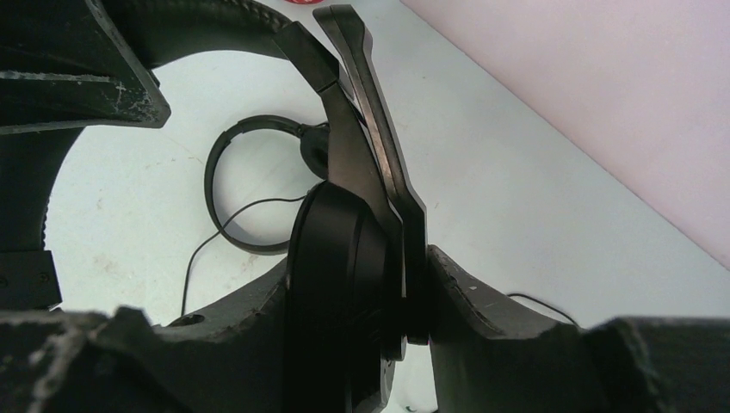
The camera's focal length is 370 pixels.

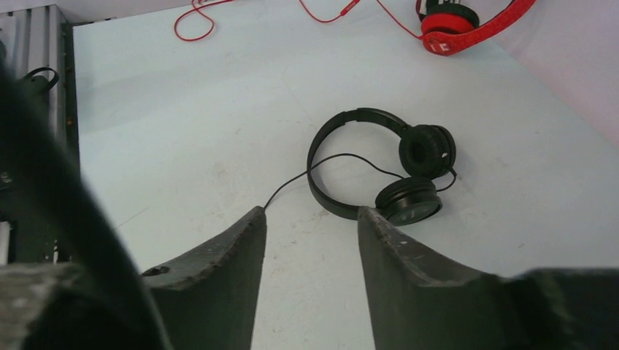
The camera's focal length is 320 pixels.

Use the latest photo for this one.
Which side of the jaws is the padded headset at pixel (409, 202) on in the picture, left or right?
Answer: right
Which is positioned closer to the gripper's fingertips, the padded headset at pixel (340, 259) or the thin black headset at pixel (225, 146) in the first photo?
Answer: padded headset
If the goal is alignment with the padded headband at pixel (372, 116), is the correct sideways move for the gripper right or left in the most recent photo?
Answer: right
